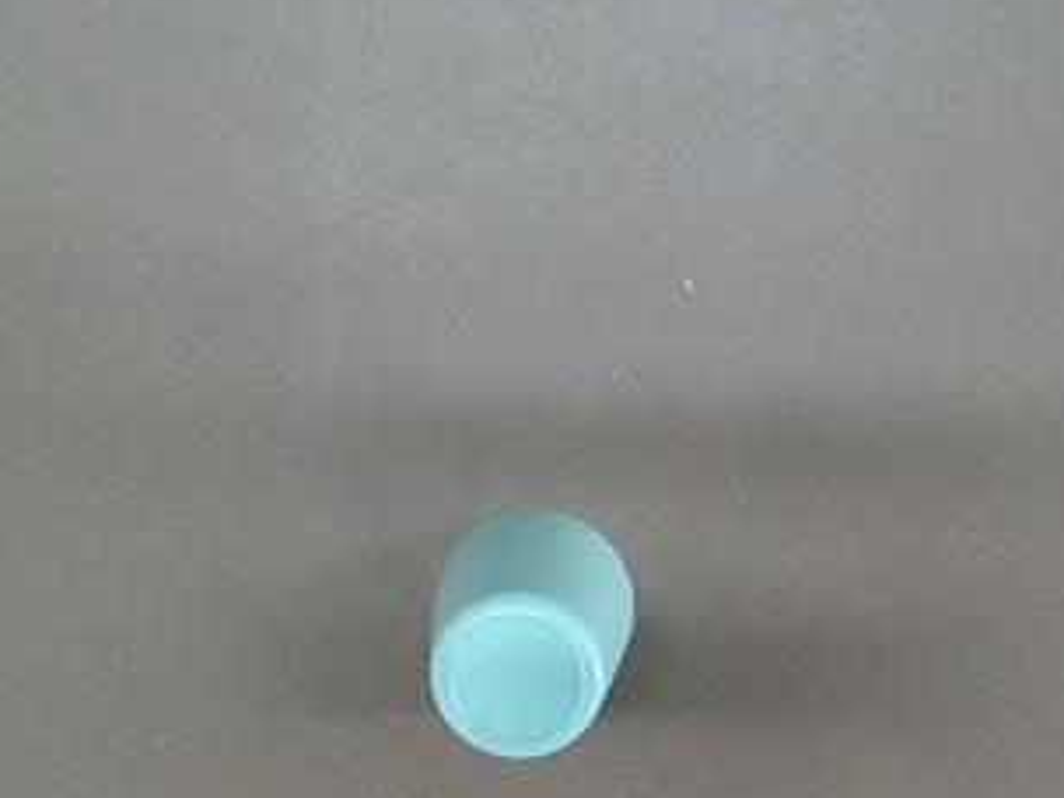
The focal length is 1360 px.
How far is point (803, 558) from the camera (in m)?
0.512
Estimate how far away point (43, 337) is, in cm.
49.8
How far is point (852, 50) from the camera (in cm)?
47.3
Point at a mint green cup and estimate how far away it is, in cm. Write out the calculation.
Location: (537, 596)
Endpoints: (436, 615), (625, 653)
Apparent span = sqrt((625 - 436)^2 + (653 - 615)^2) = 193 px
Real span: about 6.7 cm
Depth = focal length * real span / apparent span = 1360 * 6.7 / 193 = 47.2 cm
